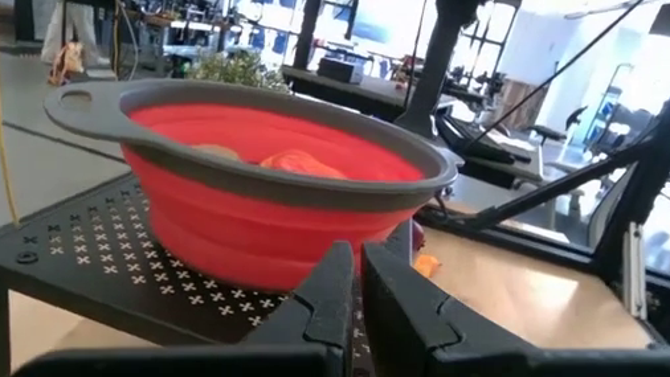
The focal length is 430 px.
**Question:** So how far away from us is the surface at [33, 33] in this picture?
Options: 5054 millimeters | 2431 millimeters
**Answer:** 5054 millimeters

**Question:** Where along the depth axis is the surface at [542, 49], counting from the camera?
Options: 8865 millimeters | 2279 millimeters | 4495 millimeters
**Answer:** 4495 millimeters

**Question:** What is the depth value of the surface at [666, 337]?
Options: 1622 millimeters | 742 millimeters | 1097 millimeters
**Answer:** 742 millimeters

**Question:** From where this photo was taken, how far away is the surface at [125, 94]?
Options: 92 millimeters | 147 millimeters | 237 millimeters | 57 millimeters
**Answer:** 237 millimeters

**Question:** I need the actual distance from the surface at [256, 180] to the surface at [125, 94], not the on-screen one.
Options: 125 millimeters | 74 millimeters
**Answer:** 125 millimeters

